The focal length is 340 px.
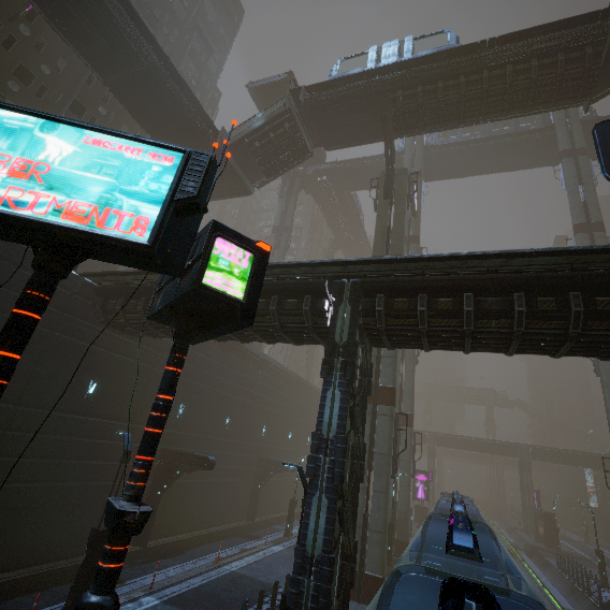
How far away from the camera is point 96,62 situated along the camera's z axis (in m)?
21.8

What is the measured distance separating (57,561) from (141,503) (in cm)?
1578

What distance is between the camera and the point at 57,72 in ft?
85.8

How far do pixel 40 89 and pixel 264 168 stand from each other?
55.5 ft

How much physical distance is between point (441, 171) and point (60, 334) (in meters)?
44.0

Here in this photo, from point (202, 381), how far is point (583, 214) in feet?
116

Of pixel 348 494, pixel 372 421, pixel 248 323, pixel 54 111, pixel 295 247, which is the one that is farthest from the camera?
pixel 295 247

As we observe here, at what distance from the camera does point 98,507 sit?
1760cm

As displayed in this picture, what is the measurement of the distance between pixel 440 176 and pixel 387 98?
24.1 m

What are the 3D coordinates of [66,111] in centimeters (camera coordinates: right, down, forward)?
(-1744, -1421, 2529)

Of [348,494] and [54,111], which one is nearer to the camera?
[348,494]

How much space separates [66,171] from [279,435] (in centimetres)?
3471

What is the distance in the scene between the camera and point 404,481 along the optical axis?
88.5 ft

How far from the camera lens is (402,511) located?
26192 mm

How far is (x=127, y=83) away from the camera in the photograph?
22.7 m

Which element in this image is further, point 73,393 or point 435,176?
point 435,176

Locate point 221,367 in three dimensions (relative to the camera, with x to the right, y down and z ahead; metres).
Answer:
(-6.25, 4.72, 26.26)

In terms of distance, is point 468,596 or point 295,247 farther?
point 295,247

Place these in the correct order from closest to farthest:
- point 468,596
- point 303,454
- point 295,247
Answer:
point 468,596, point 303,454, point 295,247

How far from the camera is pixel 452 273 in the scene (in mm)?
10673

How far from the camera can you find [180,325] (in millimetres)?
6065

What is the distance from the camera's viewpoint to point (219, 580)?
16.5 metres

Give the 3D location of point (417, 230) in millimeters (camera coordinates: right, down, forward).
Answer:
(11894, -7907, 35809)
